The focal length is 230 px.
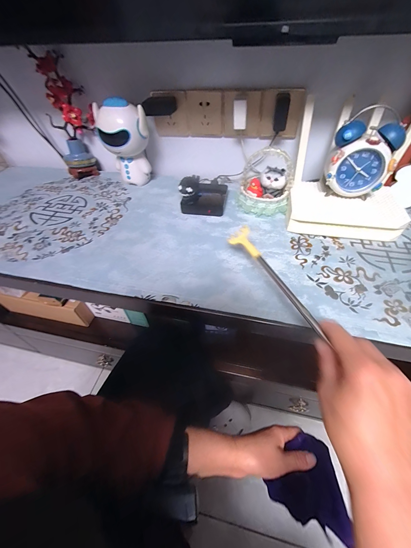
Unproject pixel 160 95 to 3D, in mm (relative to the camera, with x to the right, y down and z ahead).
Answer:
(-99, -396, 512)

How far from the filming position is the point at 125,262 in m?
0.431

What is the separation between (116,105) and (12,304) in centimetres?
55.0

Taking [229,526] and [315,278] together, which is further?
[229,526]

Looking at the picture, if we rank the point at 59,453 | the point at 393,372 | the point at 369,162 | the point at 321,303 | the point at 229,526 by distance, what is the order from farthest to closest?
the point at 229,526 → the point at 369,162 → the point at 321,303 → the point at 59,453 → the point at 393,372

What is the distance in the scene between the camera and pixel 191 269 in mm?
414

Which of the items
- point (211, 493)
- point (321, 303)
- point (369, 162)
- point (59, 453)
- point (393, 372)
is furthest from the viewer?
point (211, 493)

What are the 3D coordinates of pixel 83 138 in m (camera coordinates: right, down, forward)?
(-0.324, -0.361, 0.614)

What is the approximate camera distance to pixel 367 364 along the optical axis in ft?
0.616

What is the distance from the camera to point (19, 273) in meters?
0.418

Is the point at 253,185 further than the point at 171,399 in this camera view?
Yes

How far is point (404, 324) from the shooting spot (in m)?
0.331

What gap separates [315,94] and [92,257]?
530mm

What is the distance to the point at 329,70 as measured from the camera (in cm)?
41.2

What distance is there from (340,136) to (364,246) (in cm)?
20.1

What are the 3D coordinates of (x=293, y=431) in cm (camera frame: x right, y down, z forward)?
(12.9, 23.3, 34.1)

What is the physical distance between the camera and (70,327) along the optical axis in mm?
615

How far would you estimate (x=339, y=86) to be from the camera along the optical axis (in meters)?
0.435

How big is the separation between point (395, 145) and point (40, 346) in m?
1.036

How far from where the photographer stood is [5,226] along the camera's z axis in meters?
0.514

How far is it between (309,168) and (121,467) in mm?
666

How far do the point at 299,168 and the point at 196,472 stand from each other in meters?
0.571
